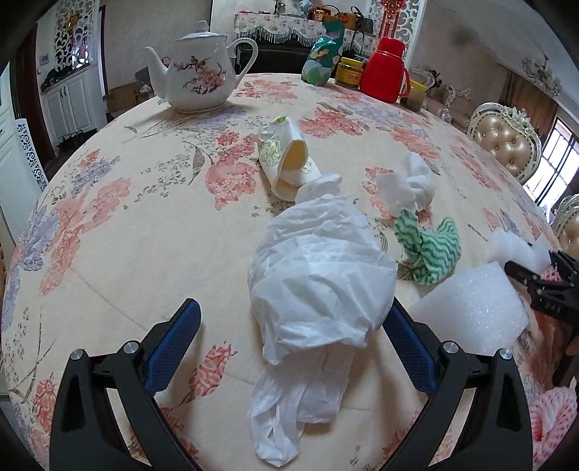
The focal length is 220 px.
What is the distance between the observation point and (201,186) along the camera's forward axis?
0.623ft

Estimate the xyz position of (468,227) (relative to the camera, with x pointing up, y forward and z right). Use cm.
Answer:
(1.5, 22.0, 22.8)

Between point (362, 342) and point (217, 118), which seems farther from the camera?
point (217, 118)

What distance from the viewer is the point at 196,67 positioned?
23.9 cm

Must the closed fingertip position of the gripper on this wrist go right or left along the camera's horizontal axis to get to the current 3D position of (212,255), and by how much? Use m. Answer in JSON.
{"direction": "left", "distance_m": 0.054}

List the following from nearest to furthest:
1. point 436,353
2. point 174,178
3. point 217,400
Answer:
point 436,353
point 217,400
point 174,178

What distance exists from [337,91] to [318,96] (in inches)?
5.89

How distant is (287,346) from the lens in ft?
0.25

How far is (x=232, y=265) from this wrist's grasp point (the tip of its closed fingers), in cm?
4.5

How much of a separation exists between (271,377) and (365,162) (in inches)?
10.23

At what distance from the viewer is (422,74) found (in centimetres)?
225.3

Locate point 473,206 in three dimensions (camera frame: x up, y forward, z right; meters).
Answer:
(0.050, 0.258, 0.284)

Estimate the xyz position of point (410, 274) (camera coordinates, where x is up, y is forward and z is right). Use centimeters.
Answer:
(-2.8, 16.0, 9.6)

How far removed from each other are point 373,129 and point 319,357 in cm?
40.0

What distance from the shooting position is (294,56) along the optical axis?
1556mm

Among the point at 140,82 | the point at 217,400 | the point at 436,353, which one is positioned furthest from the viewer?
the point at 140,82

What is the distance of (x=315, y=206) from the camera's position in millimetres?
92

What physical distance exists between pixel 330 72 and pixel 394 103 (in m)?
0.26

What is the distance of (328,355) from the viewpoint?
0.272 feet

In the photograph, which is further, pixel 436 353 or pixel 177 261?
pixel 177 261

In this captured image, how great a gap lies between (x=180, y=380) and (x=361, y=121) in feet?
1.52

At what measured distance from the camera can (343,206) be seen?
93mm

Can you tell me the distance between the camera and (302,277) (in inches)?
3.11

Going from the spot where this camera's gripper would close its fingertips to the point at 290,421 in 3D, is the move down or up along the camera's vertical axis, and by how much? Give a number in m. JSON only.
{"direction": "down", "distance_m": 0.047}

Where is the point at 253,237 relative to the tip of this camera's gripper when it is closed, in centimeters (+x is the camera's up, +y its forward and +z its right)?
(3.6, 3.1, -2.8)

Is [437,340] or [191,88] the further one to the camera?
[191,88]

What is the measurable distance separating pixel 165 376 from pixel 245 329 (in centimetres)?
5.7
